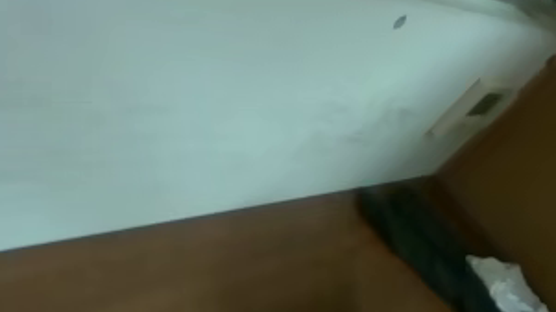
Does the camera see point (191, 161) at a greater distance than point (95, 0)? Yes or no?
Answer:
Yes.
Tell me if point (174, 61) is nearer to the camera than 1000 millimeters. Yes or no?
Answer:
Yes.
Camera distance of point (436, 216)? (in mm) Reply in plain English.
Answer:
1095 millimeters.
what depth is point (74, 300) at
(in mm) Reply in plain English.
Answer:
Somewhere near 589 millimeters.
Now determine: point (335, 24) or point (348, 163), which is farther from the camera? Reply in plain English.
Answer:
I think point (348, 163).
